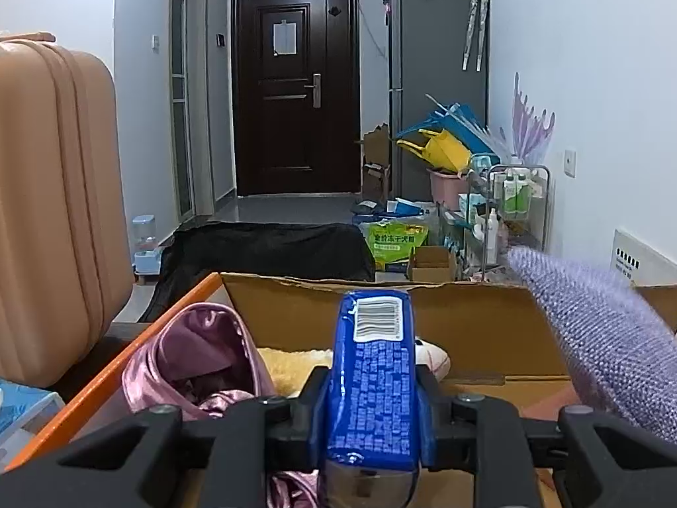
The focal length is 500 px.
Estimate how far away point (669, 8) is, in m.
0.90
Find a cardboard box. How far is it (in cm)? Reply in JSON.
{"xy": [431, 265], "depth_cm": 205.9}
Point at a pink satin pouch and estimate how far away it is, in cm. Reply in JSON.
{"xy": [203, 364], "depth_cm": 18.6}
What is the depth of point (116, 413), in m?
0.18
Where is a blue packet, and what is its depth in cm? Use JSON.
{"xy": [372, 406], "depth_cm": 12.3}
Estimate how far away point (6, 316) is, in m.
0.24
